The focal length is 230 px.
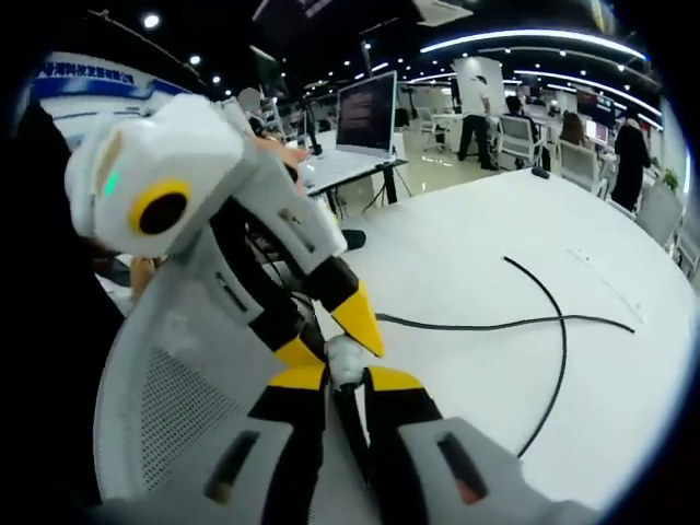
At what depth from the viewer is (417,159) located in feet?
11.922

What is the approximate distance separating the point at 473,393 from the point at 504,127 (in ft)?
9.521

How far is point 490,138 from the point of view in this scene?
256.8cm

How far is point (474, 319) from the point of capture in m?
0.311

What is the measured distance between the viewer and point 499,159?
256.4 centimetres

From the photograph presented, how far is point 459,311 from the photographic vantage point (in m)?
0.330

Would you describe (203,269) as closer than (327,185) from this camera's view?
Yes

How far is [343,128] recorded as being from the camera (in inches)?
27.38

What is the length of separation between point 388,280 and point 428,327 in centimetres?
12.5

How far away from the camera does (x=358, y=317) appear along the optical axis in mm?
125

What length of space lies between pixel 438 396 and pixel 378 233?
399 mm

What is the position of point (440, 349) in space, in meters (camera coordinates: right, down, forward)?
(0.127, 0.118, 0.289)

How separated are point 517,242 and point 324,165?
555 millimetres

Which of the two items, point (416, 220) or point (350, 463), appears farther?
point (416, 220)

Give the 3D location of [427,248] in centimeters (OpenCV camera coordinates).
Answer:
(16.5, -3.4, 47.1)

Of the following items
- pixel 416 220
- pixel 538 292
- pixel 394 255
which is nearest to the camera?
pixel 538 292

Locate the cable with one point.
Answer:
(562, 324)

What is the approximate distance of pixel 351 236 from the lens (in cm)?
52.0
